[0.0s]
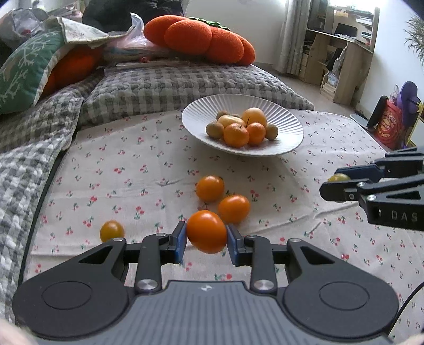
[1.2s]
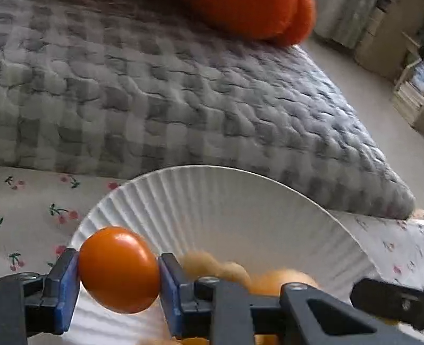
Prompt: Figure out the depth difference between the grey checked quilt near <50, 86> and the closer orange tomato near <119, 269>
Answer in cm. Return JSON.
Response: {"estimate_cm": 11.3}

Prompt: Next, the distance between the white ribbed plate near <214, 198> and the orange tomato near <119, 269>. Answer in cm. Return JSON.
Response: {"estimate_cm": 13.3}

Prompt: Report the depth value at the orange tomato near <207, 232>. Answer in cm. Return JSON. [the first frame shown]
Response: {"estimate_cm": 13.8}

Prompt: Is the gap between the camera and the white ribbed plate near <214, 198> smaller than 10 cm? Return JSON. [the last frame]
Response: {"estimate": false}

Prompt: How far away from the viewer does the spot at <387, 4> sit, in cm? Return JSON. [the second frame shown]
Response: {"estimate_cm": 199.6}

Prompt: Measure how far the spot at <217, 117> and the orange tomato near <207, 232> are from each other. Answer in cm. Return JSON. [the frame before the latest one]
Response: {"estimate_cm": 25.9}

